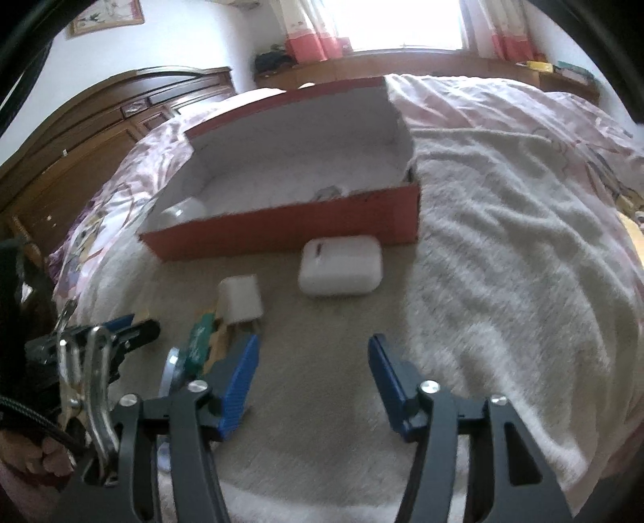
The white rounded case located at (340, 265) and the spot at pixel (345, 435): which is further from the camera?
The white rounded case located at (340, 265).
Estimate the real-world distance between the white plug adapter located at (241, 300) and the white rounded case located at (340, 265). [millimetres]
Roughly 68 mm.
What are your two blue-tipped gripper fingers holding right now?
Nothing
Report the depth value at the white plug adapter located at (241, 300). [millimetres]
Roughly 155 mm.
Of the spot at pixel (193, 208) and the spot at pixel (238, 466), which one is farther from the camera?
The spot at pixel (193, 208).
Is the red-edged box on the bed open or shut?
The box is open, with its pale inside showing.
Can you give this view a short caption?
Robot gripper over a bed
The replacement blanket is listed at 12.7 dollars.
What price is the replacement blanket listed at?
12.7 dollars
